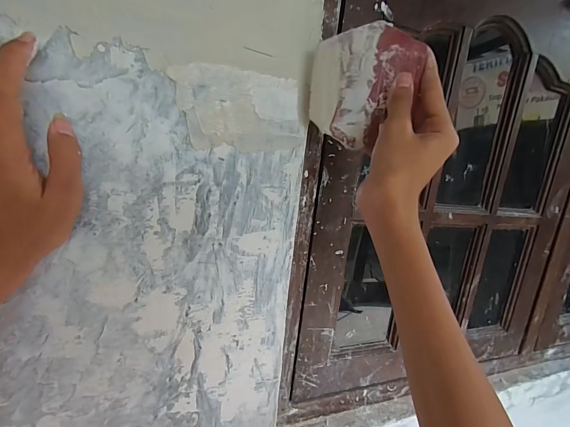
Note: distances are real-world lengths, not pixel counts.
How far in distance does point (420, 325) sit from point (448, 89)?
0.33m

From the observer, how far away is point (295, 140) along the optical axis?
31.1 cm

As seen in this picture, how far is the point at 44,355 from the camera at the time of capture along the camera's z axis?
0.889ft

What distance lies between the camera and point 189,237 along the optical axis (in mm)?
296

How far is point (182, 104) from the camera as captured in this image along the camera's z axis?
0.27 m

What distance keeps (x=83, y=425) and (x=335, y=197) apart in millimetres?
350

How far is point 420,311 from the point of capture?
9.22 inches

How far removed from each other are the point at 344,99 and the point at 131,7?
18.1cm

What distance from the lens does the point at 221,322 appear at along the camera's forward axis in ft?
1.06

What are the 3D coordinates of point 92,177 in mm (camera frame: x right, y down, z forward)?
(-155, -28, 258)

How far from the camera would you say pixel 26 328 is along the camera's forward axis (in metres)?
0.26

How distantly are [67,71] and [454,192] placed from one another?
52.0 cm

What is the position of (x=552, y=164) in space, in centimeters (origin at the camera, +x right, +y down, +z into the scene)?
(45.2, -8.2, 51.1)

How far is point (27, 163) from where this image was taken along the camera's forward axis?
8.54 inches

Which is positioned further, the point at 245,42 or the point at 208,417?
the point at 208,417

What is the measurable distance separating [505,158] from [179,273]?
1.604 ft

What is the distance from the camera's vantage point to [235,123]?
11.41 inches

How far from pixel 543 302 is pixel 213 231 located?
652 mm

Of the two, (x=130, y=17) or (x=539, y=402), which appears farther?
(x=539, y=402)

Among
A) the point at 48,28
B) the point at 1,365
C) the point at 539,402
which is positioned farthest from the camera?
the point at 539,402

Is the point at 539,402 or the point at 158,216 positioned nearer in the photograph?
the point at 158,216

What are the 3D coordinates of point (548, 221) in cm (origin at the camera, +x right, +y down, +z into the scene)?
(46.1, 1.5, 52.4)

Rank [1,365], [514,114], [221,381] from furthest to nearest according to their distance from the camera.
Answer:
[514,114] > [221,381] > [1,365]
